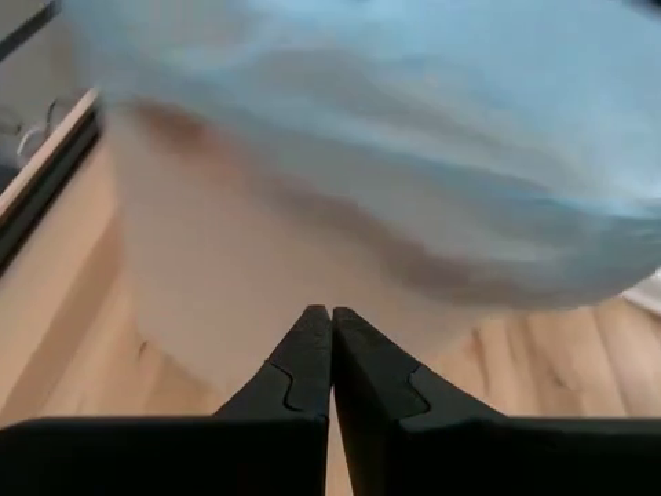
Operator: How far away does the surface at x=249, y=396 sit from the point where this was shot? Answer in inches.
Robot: 2.5 inches
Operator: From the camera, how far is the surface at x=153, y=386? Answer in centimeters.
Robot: 32.2 centimeters
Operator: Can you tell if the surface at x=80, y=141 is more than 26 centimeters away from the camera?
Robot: Yes
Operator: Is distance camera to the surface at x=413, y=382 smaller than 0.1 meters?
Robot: Yes
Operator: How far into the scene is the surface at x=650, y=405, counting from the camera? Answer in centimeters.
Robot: 47.6 centimeters
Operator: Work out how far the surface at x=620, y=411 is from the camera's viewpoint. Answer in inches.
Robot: 18.0 inches
